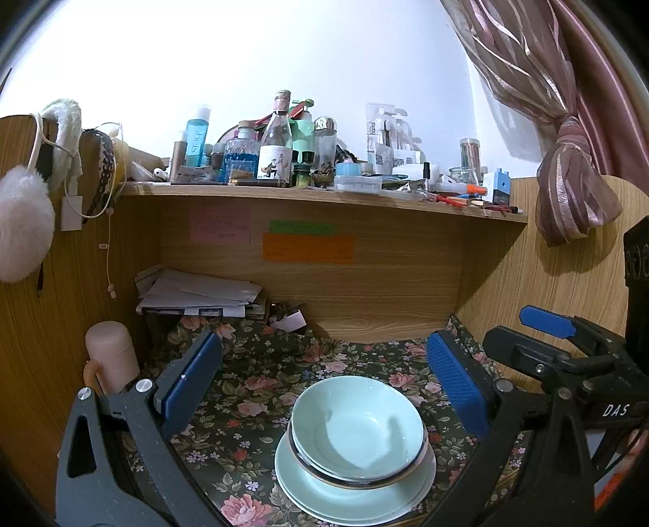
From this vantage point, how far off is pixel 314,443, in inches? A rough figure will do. 9
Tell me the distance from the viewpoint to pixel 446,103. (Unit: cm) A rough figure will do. 54
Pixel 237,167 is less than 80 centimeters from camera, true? Yes
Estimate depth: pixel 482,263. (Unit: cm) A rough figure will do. 53
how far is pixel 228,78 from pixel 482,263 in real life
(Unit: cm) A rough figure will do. 79
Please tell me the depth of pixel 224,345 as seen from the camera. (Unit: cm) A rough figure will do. 42
